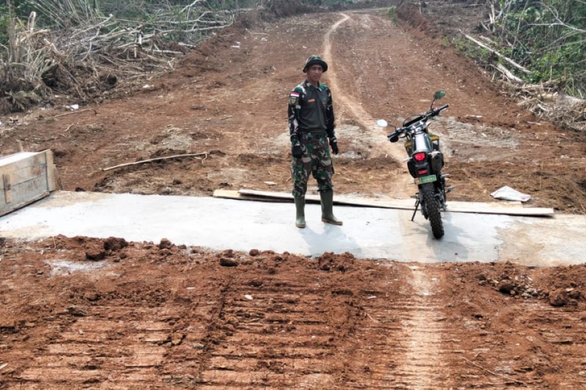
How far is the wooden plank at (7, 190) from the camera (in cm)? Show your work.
Endpoints: (6, 174), (8, 203)
Physical span ≈ 30.7 cm
Span in pixels = √((8 − 6)² + (203 − 174)²) = 29 px
Focal length ≈ 510 px
Depth = focal length × physical span ÷ span in pixels = 510 × 30.7 ÷ 29 = 539.9 cm
